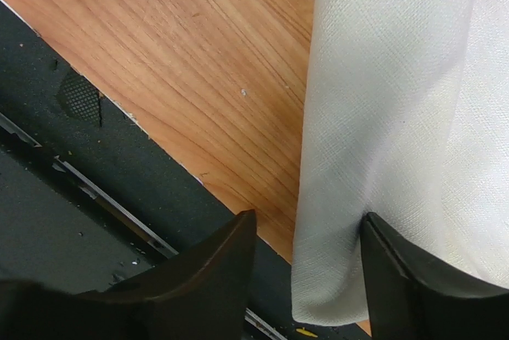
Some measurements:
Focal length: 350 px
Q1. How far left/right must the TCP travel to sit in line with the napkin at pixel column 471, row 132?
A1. My estimate is 7.4cm to the right.

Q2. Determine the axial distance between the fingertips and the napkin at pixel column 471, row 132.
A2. Roughly 3.5cm ahead of the tips.

